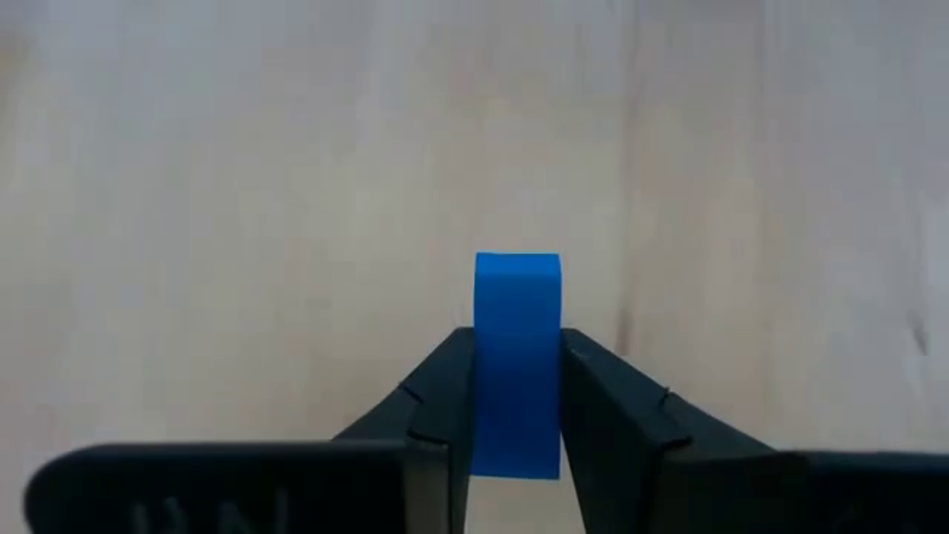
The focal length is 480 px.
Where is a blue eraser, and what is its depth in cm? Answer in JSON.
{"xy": [515, 276], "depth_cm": 10.4}
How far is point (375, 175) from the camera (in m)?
0.165
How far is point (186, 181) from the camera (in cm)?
16.9
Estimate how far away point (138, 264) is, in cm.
16.3
